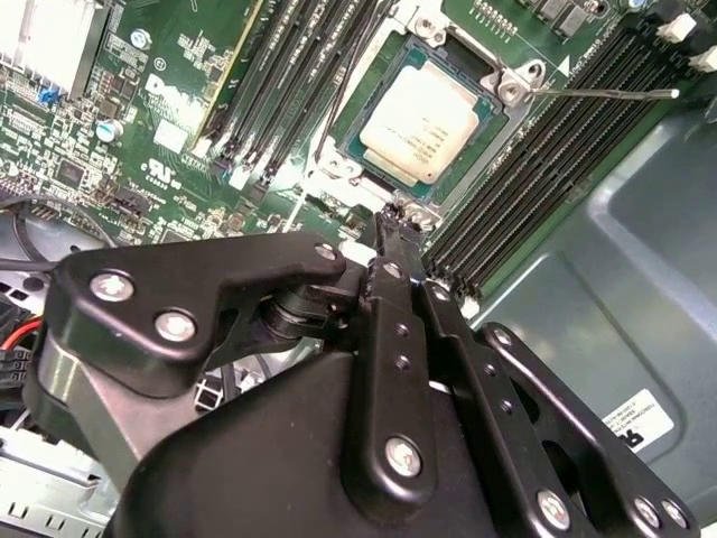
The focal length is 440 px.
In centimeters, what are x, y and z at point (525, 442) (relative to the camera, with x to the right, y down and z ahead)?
(3.0, 3.1, 7.9)

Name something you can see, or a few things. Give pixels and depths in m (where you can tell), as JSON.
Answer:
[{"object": "thin wire locking lever", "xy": [604, 93]}, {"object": "silvery cpu cover", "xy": [336, 172], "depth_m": 0.210}, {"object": "green motherboard", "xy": [178, 100], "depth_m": 0.200}]

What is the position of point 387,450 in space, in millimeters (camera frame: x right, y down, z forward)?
(4, 26, 63)

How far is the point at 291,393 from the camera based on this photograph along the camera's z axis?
0.073m

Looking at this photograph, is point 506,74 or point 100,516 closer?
point 506,74

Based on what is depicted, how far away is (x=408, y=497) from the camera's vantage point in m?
0.058

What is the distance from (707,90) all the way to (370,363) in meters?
0.206

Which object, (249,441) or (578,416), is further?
(578,416)

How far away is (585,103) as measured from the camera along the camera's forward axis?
0.196m

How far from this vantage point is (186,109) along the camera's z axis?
202 mm

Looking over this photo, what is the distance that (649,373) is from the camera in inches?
5.87

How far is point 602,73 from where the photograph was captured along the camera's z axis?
189mm

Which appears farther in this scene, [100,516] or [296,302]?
[100,516]

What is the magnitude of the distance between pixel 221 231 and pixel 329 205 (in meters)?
0.060

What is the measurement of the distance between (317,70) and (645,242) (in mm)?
156

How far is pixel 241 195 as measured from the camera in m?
0.223

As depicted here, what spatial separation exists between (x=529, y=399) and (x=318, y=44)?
15.9 centimetres

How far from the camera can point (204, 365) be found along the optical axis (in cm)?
7.1
